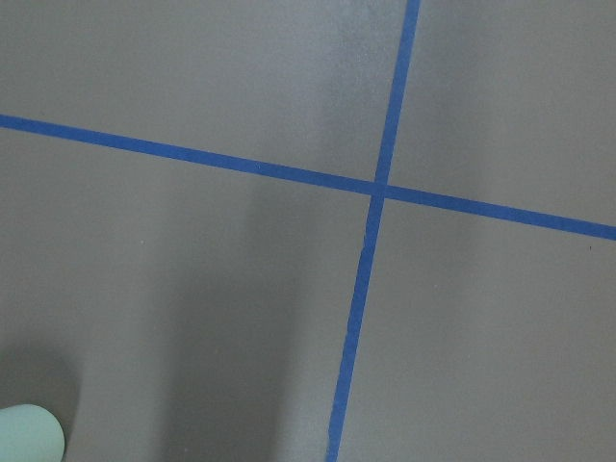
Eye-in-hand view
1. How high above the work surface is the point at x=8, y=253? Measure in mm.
Its height is 0mm.
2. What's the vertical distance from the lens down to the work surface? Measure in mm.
The camera is at 337mm.
